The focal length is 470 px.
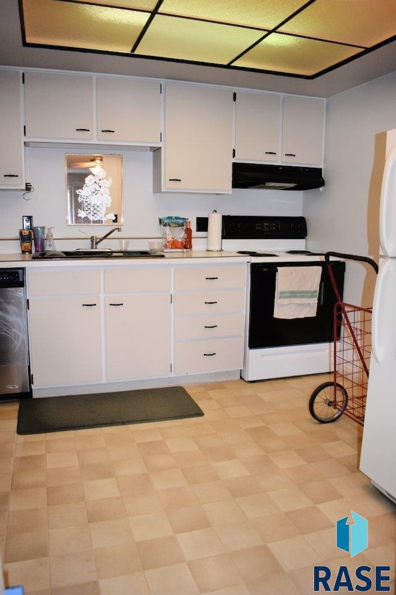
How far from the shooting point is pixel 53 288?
3172 mm

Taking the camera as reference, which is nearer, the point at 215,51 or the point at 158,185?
the point at 215,51

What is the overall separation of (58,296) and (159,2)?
1.84 meters

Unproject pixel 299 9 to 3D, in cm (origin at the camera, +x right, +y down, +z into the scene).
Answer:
(54, -152, 251)

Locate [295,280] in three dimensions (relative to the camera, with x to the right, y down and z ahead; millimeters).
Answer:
(737, -131, 3590)

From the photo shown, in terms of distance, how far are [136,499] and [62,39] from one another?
2658 millimetres

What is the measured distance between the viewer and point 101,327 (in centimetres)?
331

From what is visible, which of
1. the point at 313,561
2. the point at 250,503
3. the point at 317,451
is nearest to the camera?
the point at 313,561

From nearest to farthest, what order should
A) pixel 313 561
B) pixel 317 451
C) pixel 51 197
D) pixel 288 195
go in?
pixel 313 561 < pixel 317 451 < pixel 51 197 < pixel 288 195

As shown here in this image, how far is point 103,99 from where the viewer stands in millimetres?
3439

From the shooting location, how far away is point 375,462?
213cm

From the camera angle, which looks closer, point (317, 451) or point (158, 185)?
point (317, 451)

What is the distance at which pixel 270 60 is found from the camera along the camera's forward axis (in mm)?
3291

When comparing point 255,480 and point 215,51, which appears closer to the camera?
point 255,480

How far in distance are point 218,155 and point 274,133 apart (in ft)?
1.78

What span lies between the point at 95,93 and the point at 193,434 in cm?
247

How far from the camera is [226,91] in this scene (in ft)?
12.3

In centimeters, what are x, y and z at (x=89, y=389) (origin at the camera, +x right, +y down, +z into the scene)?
(-78, 66, 343)

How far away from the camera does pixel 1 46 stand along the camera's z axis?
2883 millimetres

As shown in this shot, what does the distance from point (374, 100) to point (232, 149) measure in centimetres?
111

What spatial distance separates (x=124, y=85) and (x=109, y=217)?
3.28 ft

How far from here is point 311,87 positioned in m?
3.75

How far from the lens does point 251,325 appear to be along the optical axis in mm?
3590
